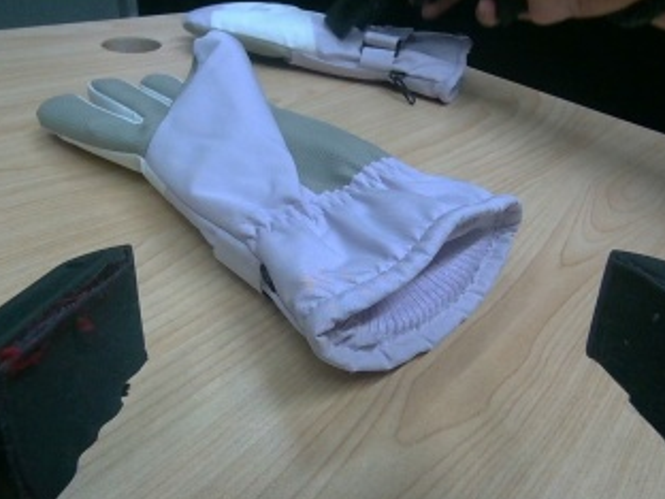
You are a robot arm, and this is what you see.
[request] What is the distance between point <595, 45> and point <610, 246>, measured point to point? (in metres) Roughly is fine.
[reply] 0.28 m
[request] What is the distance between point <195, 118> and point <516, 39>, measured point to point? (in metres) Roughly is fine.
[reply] 0.38 m
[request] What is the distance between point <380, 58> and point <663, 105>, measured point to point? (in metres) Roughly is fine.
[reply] 0.25 m
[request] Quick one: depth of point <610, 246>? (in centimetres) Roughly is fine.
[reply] 24 cm
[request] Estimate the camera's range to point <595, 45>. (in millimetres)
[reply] 420 mm
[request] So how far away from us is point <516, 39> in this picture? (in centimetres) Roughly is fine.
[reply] 46 cm
